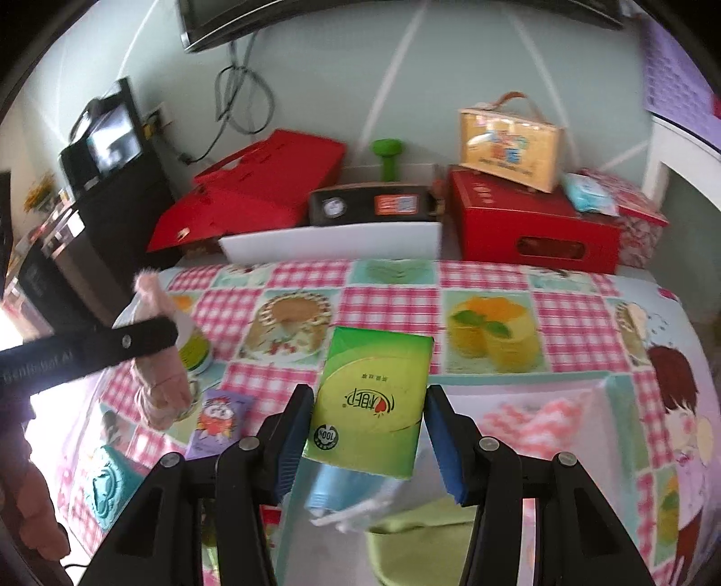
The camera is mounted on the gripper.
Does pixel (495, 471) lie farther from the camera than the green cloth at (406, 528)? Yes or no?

no

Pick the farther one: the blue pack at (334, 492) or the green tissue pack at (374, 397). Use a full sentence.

Of the blue pack at (334, 492) and the green tissue pack at (374, 397), the camera is farther from the blue pack.

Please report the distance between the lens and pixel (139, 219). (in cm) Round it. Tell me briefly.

The depth at pixel (139, 219) is 54 centimetres.

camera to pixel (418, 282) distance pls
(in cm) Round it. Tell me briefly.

Pixel (418, 282) has a depth from the camera of 35 centimetres.

